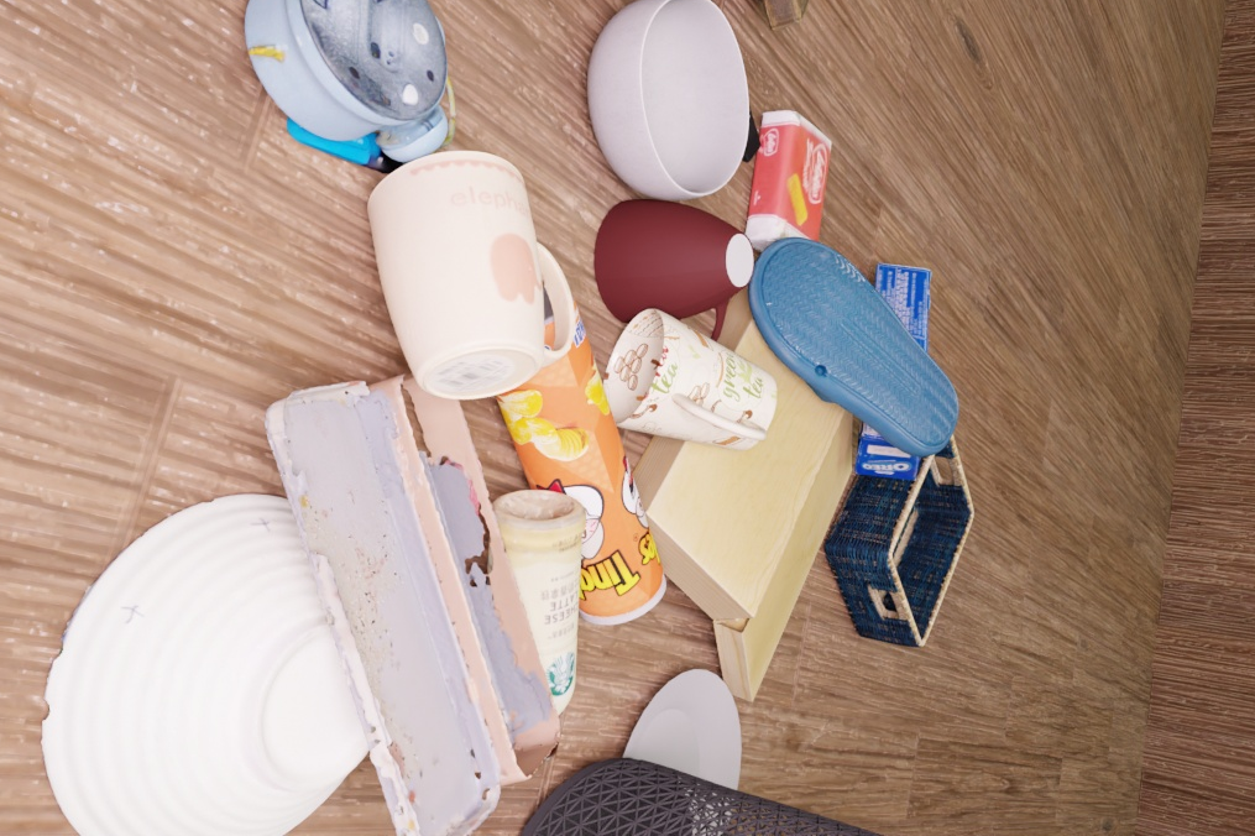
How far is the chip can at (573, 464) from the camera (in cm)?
70.2
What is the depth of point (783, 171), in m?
0.924
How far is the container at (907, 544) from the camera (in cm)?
113.5
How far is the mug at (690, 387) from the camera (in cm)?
74.4
